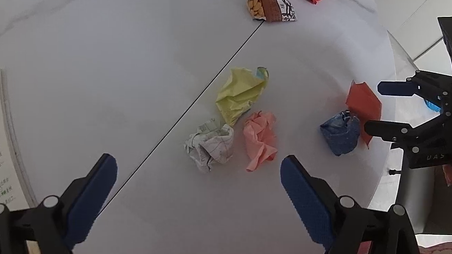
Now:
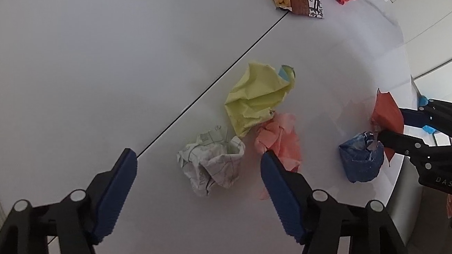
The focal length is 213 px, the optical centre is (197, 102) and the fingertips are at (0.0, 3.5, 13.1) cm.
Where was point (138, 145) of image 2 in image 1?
[151, 142]
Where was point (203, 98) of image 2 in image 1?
[198, 101]
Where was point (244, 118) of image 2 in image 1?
[231, 110]
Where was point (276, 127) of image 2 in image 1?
[263, 120]
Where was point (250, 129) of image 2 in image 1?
[237, 119]
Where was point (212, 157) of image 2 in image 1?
[208, 139]
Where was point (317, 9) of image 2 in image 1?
[289, 13]
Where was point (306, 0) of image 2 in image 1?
[278, 7]
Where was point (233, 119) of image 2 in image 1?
[223, 112]
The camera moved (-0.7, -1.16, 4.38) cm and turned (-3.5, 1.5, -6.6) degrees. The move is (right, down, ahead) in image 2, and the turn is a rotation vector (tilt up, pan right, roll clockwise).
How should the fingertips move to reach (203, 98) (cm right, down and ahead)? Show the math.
Same point in image 1: (198, 101)
Lens distortion: too large to triangulate
Depth ≈ 15.2 cm
Right of the camera = (x - centre x) · depth / focal length = (203 - 197) · 15.2 / 213 = 0.4 cm
Down from the camera = (y - centre y) · depth / focal length = (98 - 102) · 15.2 / 213 = -0.3 cm
From the fingertips = (right, down, depth) - fingertips = (0.4, -0.3, 15.2) - (0.0, 3.5, 13.1) = (0.4, -3.8, 2.1) cm
Would closing now pinch that exact spot? no
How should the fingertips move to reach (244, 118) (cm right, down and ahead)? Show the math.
Same point in image 1: (231, 110)
Lens distortion: small
With the camera's turn undone = (231, 110) rotated by (3.5, -1.5, 6.6) degrees = (225, 101)
Shift in x = 225 - 244 = -19 px
Pixels from centre = 225 - 197 = 28 px
Depth = (focal length · move right - pixels from centre · move ahead) / shift = (213 · (-0.7) - 28 · 4.38) / (-19) = (-149.1 - 122.64) / (-19) = -271.74 / (-19) = 14.3 cm
Right of the camera = (x - centre x) · depth / focal length = (244 - 197) · 14.3 / 213 = 3.2 cm
Down from the camera = (y - centre y) · depth / focal length = (118 - 102) · 14.3 / 213 = 1.1 cm
From the fingertips = (right, down, depth) - fingertips = (3.2, 1.1, 14.3) - (0.0, 3.5, 13.1) = (3.2, -2.4, 1.2) cm
Would closing now pinch that exact spot? no
